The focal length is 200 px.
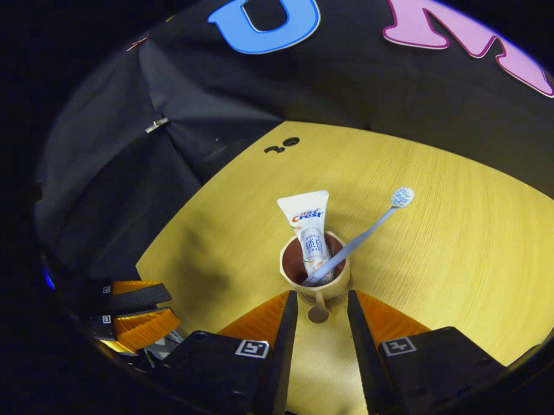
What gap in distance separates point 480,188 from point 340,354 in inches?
18.04

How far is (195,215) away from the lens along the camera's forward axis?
19.12 inches

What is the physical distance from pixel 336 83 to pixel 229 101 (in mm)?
450

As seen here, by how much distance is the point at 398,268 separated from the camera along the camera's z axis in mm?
233

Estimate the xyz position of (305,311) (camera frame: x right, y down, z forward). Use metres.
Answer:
(0.034, 0.178, 0.249)

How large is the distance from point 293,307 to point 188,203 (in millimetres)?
513

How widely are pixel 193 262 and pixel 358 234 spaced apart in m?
0.35

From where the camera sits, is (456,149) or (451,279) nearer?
(451,279)

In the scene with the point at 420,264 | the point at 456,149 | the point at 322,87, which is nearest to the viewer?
the point at 420,264

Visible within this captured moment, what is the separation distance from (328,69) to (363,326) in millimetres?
525

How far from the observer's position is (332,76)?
354 mm

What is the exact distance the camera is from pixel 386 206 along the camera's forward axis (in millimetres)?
310

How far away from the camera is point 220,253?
37.8 cm

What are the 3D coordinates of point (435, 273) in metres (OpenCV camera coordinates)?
(0.230, 0.115, 0.198)

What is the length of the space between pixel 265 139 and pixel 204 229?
0.40 meters

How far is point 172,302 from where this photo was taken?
339 mm

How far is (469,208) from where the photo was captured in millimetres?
224

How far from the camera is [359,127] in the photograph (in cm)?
48.2

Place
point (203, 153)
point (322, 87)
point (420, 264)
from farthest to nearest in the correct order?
point (203, 153)
point (322, 87)
point (420, 264)

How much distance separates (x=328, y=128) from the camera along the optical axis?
54.9cm

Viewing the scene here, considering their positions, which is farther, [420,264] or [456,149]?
[456,149]

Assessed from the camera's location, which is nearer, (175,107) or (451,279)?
(451,279)

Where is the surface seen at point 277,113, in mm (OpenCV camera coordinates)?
(-15, -395, 642)
